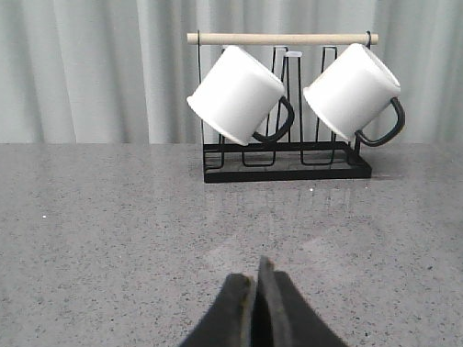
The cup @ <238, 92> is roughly 12.6 centimetres across.
